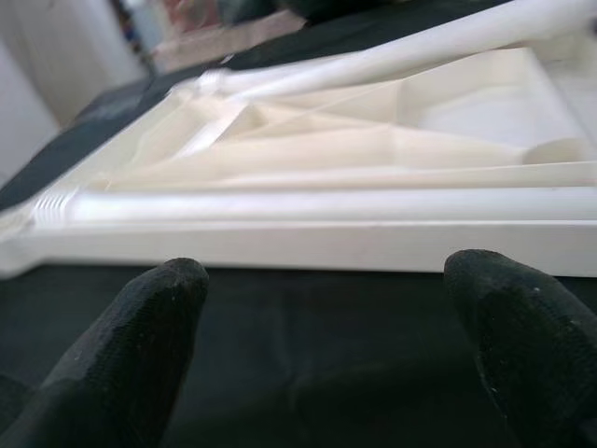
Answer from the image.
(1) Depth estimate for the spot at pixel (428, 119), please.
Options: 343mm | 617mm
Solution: 343mm
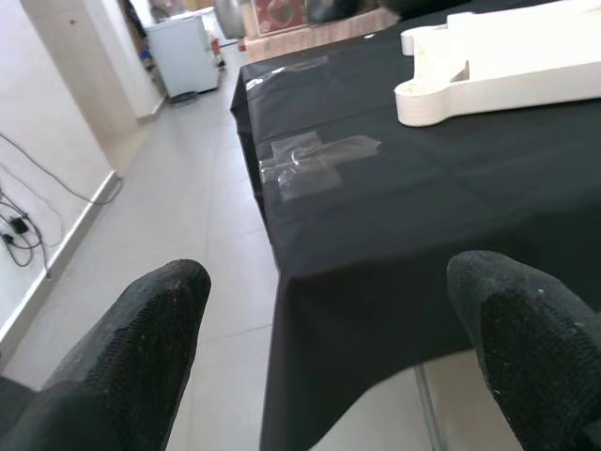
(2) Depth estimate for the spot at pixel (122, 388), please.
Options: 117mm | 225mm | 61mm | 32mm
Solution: 61mm
